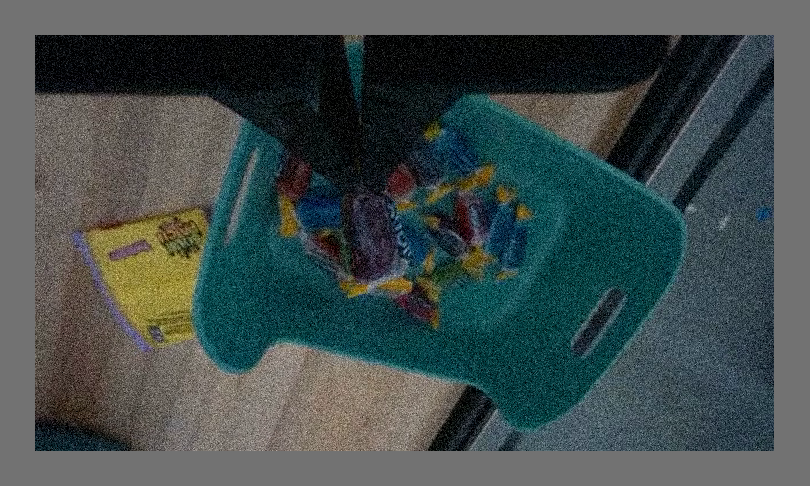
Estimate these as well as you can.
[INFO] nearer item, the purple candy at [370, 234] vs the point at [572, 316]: The purple candy at [370, 234]
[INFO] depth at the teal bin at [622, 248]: 20.1 cm
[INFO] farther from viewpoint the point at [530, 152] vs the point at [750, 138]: The point at [750, 138]
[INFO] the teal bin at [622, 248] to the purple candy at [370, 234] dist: 16.0 cm
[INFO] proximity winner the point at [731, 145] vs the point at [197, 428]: The point at [197, 428]
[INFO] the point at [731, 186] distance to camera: 128.8 cm
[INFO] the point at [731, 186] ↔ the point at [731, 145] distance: 17.2 cm
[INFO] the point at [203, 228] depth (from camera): 20.3 cm
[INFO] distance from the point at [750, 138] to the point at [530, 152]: 152.9 cm
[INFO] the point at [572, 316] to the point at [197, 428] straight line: 27.1 cm
